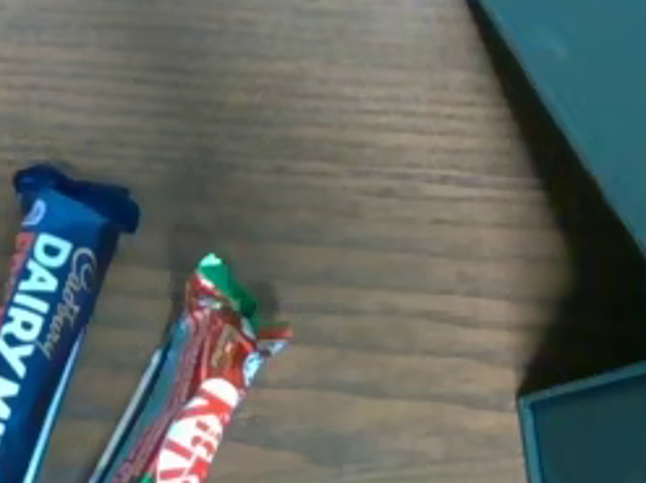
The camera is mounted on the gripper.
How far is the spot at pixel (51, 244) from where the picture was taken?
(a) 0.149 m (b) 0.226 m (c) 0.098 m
(b) 0.226 m
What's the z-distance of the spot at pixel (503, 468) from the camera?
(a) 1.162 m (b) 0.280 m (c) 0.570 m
(b) 0.280 m
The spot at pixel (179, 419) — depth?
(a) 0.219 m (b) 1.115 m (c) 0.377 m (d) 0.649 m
(a) 0.219 m
